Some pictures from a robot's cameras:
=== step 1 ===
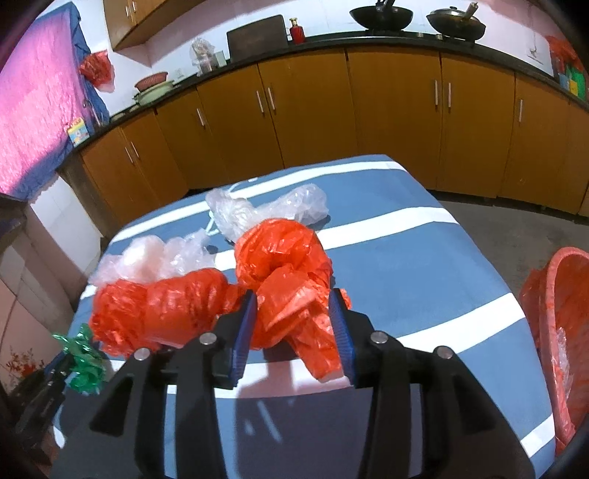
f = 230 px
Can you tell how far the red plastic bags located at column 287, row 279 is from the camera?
124mm
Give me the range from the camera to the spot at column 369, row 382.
65mm
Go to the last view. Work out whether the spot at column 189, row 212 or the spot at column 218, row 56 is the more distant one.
the spot at column 218, row 56
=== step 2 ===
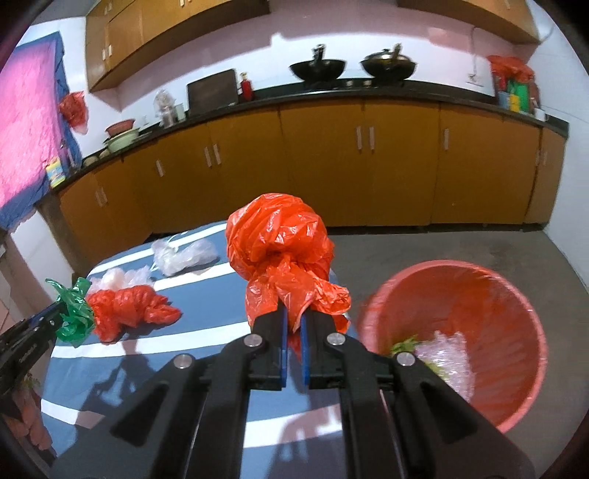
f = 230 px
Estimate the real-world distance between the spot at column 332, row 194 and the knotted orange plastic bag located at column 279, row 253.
1037mm
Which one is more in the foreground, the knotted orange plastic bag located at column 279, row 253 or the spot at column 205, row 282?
the knotted orange plastic bag located at column 279, row 253
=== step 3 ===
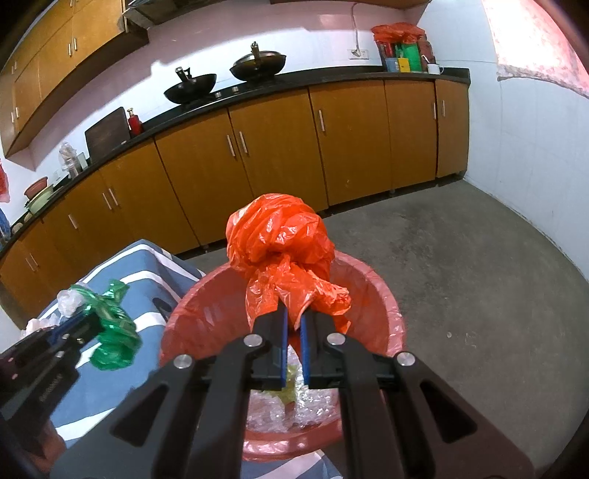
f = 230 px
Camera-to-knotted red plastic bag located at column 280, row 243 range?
122mm
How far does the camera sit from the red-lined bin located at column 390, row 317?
204mm
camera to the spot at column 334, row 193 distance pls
1203mm
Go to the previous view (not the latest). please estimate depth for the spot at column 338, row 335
79mm
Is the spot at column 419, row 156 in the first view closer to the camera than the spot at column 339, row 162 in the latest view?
yep
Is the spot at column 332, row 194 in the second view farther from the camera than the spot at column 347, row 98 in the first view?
yep
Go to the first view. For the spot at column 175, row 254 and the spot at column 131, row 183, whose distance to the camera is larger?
the spot at column 131, row 183
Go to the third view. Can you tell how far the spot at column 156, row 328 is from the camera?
253mm
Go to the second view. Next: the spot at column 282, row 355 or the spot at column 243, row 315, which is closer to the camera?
the spot at column 282, row 355
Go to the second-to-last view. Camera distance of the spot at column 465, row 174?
881mm
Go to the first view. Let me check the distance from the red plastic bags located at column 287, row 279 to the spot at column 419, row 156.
994mm
